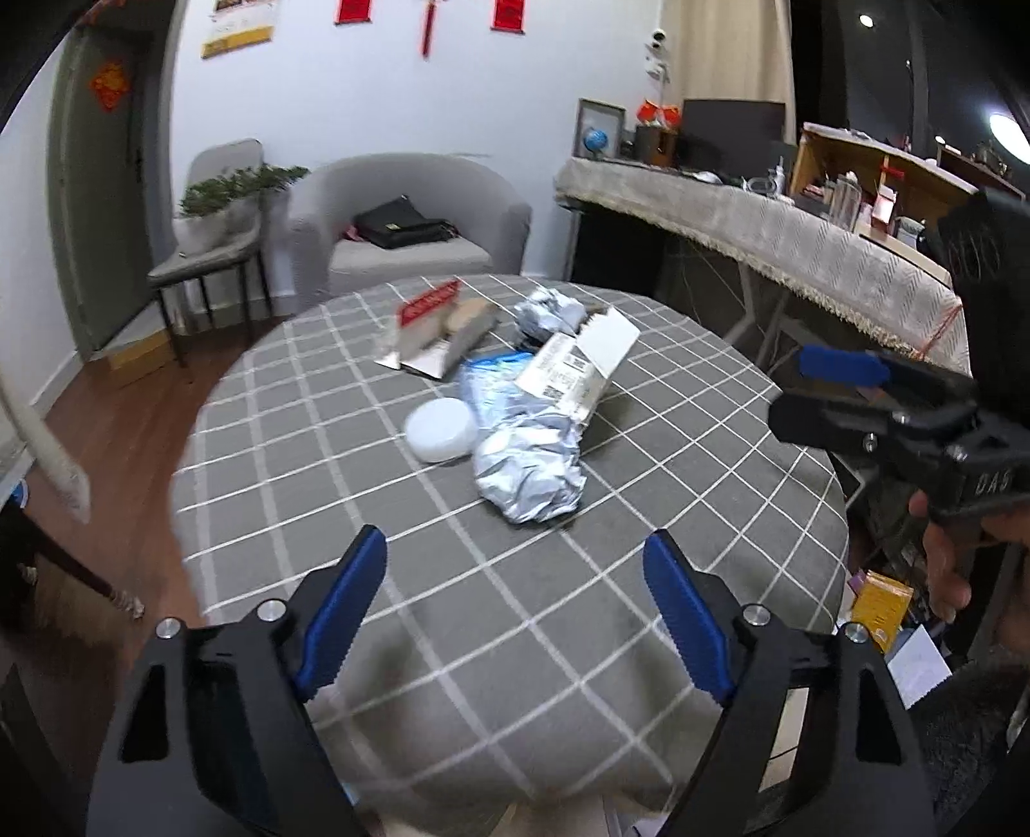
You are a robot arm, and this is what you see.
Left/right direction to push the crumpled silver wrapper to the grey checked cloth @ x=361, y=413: left.
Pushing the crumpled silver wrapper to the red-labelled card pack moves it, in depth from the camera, farther
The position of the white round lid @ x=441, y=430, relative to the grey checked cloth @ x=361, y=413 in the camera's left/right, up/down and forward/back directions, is 6 centimetres right, 1 centimetre down and 3 centimetres back.
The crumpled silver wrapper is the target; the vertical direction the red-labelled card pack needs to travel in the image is down.
